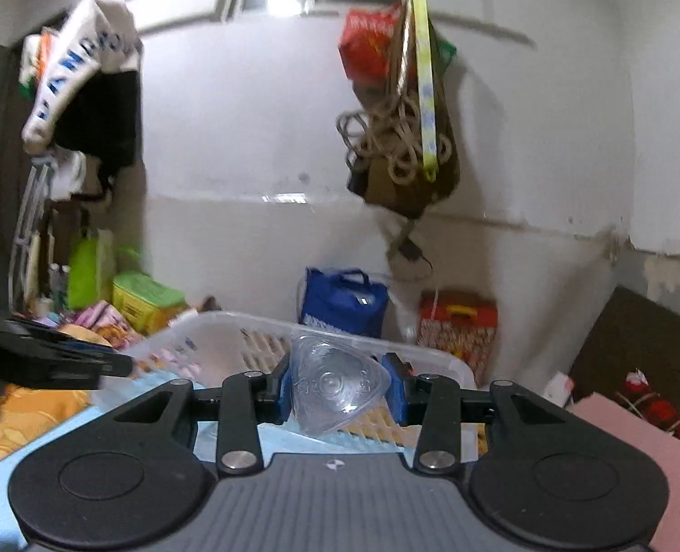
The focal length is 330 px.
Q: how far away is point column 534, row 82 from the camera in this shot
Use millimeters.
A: 857 mm
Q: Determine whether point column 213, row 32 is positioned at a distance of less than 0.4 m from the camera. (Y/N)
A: N
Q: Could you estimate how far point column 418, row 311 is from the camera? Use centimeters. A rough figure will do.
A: 107 cm
